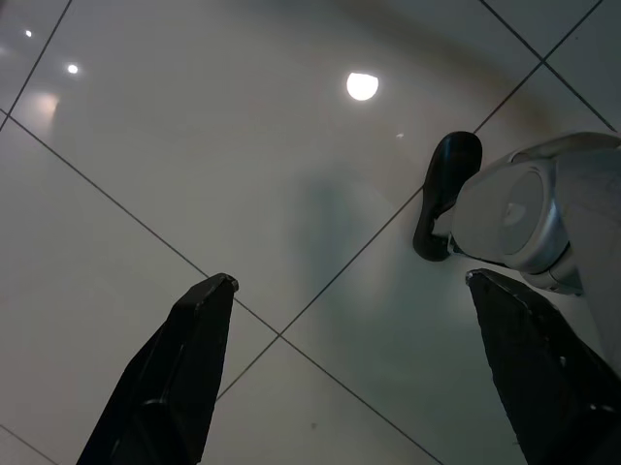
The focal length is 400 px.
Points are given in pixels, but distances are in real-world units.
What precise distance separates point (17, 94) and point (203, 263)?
0.388 metres

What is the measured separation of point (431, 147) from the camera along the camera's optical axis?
578 mm

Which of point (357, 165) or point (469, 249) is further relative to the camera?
point (357, 165)

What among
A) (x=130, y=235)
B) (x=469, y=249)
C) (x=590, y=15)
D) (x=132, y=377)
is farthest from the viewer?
(x=130, y=235)

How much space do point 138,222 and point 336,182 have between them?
12.86 inches

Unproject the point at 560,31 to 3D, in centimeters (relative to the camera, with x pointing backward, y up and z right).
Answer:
(-53.0, 26.9, 33.3)

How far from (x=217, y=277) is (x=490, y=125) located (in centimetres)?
56.2

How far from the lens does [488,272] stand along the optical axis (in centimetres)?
10.5

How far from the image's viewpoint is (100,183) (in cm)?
63.4

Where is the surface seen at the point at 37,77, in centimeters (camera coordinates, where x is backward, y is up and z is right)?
(-60.1, 23.4, -42.6)

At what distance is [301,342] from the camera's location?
66.8 cm

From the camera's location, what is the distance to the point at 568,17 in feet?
1.725

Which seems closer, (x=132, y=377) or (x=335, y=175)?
(x=132, y=377)

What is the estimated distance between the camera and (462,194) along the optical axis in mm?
379

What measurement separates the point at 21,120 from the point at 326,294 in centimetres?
55.8

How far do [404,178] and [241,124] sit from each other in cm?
25.7

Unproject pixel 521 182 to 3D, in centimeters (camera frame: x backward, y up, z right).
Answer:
(-24.3, 3.0, 12.9)

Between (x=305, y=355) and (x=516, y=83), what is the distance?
1.741 feet

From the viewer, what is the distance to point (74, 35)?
1.907ft

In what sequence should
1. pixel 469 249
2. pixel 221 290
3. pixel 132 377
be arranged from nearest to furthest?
pixel 132 377 → pixel 221 290 → pixel 469 249

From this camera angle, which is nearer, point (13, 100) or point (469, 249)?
point (469, 249)

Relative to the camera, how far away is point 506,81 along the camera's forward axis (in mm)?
551

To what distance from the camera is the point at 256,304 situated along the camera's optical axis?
65.8 cm
